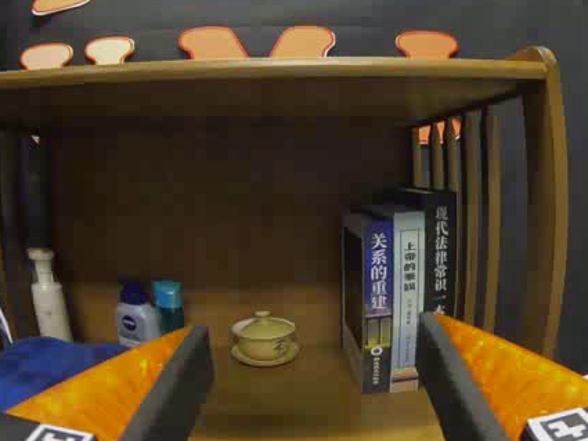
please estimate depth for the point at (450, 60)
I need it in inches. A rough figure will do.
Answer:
11 in
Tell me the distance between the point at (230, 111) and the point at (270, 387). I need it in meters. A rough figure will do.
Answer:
0.39 m
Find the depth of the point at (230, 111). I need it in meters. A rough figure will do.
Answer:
0.46 m
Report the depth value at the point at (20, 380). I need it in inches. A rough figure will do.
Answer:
16 in
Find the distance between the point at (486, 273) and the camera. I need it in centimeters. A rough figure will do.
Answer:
44 cm
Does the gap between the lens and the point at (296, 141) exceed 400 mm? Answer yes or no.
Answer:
yes
